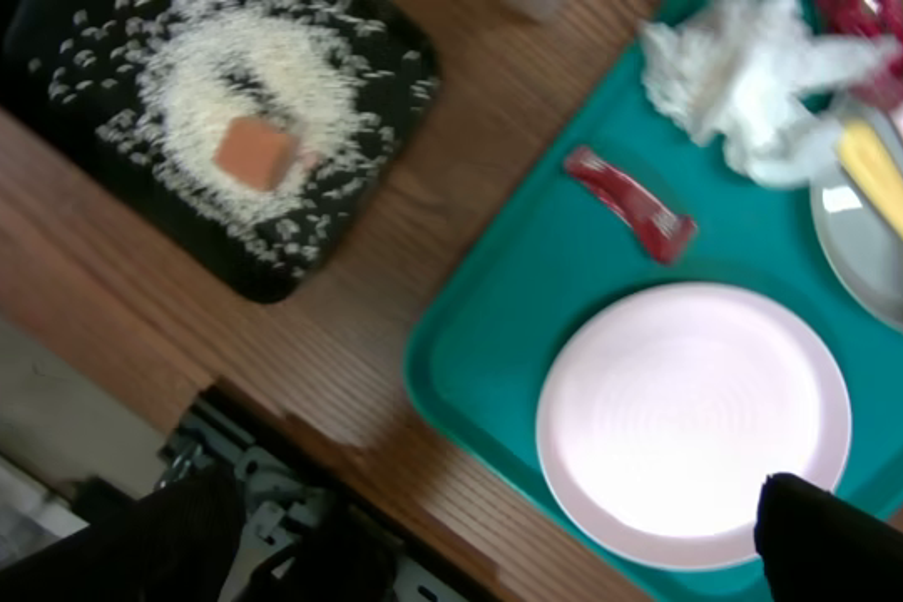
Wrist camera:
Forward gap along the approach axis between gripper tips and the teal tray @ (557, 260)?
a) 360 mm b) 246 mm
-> b
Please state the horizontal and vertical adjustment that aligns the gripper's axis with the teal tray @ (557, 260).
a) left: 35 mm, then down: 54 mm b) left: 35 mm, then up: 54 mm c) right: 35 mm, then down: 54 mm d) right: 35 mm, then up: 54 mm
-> c
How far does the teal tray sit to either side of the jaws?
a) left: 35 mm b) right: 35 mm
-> b
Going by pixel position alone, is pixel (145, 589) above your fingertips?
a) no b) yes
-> a
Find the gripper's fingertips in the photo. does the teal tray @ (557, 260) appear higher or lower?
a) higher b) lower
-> a
